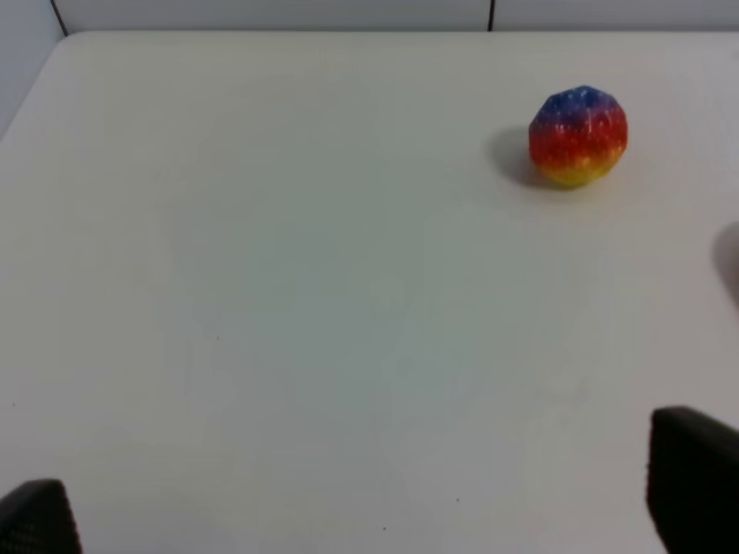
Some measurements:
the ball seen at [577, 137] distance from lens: 20.2 inches
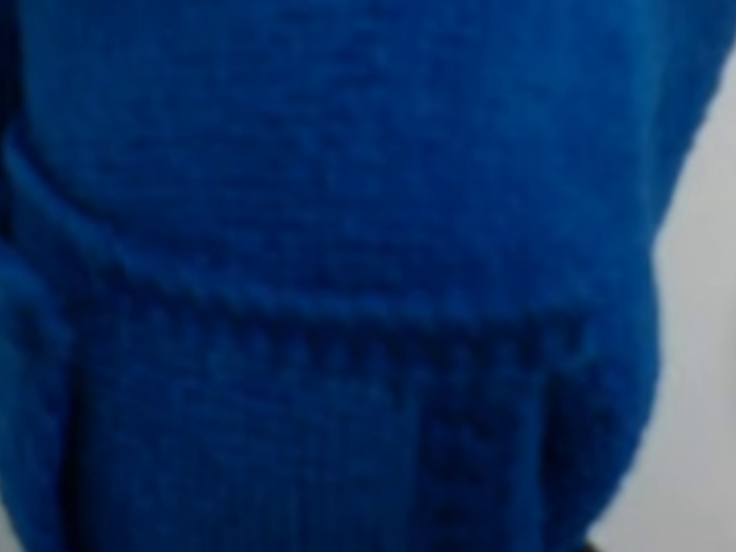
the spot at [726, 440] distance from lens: 8.5 inches
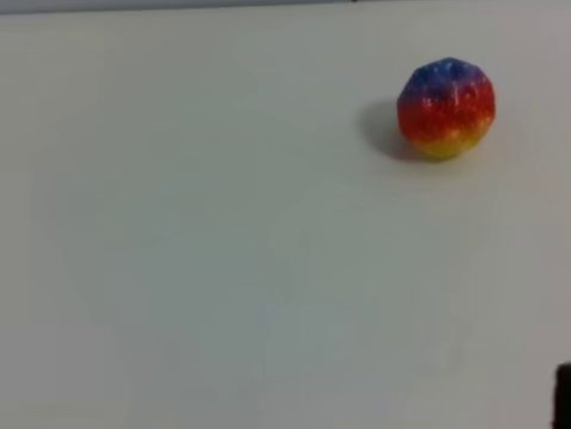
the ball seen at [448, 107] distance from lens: 21.1 inches
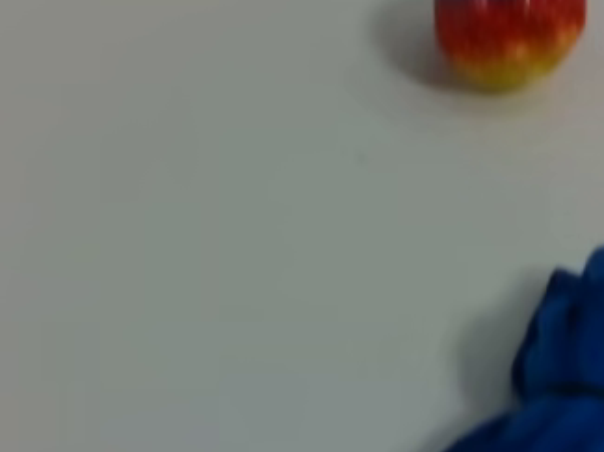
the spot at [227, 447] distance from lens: 16.5 inches
